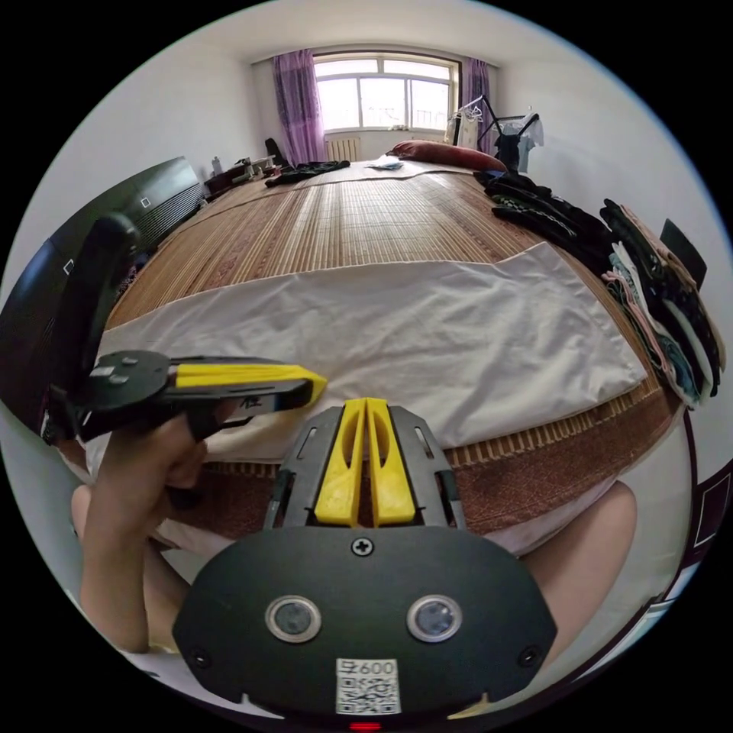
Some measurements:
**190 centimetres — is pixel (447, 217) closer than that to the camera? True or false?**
true

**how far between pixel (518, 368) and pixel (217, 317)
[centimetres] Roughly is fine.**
74 centimetres

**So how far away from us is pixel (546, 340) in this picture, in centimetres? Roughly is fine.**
39 centimetres

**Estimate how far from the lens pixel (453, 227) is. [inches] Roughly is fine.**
29 inches

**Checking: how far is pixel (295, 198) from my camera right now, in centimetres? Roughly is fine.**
111 centimetres

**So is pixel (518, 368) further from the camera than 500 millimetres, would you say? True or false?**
false

